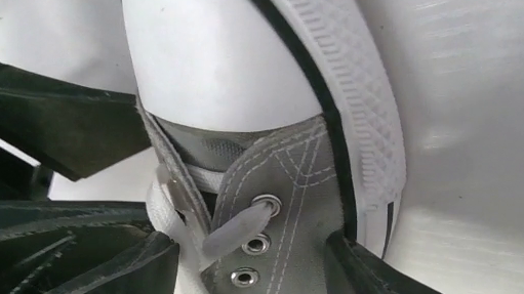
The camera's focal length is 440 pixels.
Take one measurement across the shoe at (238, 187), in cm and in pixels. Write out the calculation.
Real size: about 8.2 cm
Endpoints: (148, 196), (404, 171)
Size in the image = sqrt((404 - 148)^2 + (196 - 171)^2) = 257 px
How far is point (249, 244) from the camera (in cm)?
14.1
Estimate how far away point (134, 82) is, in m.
0.220
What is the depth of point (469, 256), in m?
0.149
